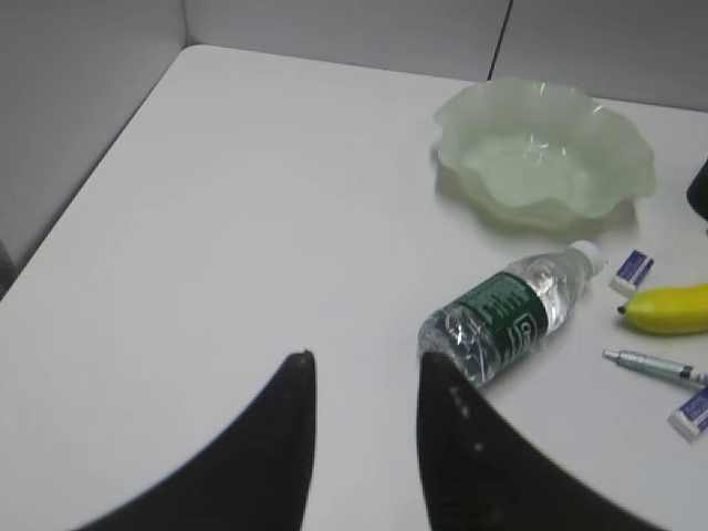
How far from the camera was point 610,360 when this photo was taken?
44.1 centimetres

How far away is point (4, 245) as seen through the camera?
448 mm

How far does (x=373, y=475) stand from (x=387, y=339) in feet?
0.35

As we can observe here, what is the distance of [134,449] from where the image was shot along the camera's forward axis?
0.36 metres

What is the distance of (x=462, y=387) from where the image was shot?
99mm

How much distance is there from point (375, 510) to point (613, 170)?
40.5cm

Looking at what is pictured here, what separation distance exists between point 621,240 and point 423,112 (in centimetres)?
27.1

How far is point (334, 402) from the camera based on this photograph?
39.6cm

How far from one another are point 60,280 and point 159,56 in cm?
33.3

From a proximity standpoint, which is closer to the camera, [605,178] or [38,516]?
[38,516]

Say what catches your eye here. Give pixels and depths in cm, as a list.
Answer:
- grey wall [79,100]: 52.0 cm
- bottle [508,314]: 37.5 cm

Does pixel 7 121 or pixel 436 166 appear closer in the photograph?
pixel 7 121

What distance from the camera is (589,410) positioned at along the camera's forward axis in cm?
40.8

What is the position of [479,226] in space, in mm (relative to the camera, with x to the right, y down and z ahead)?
(123, -18, 536)

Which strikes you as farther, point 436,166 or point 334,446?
point 436,166

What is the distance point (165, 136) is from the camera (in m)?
0.59

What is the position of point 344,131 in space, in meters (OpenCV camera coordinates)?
(-0.011, -0.131, 0.628)

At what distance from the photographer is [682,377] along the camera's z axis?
42.1 cm
